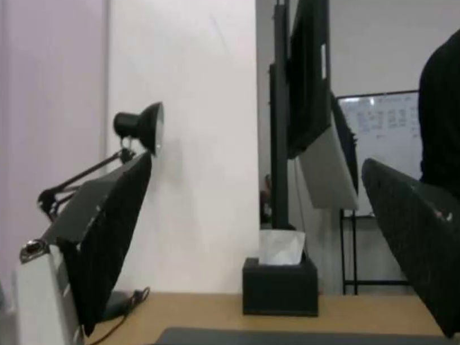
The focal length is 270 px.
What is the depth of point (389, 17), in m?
2.770
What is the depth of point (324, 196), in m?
1.993
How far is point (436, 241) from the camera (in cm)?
8.2
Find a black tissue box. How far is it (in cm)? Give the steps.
Pixel: (275, 290)
Edge pixels: (242, 286), (317, 287)
Span in pixels = sqrt((317 - 242)**2 + (287 - 286)**2) = 75 px
Real span ~ 19.3 cm
Depth = focal length * real span / span in pixels = 270 * 19.3 / 75 = 69.5 cm
